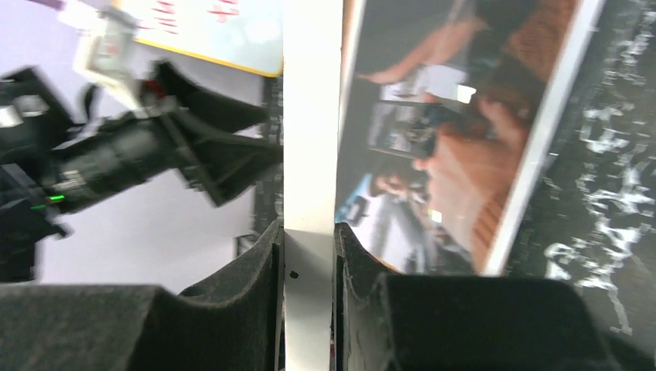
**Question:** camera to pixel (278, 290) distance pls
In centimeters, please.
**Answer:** 11.3 cm.

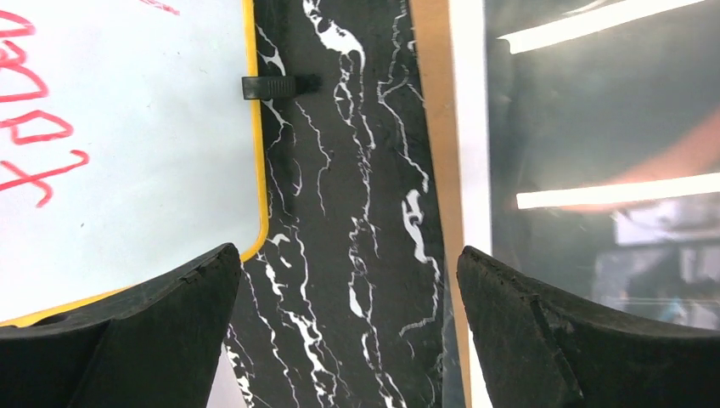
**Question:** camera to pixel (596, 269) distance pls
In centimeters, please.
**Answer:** 21.6 cm.

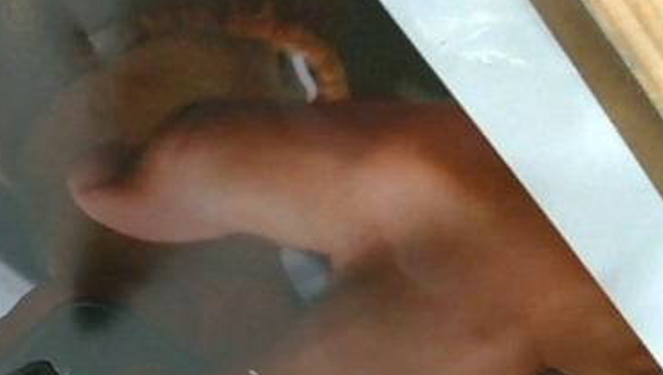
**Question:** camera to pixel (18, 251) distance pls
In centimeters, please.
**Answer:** 13.9 cm.

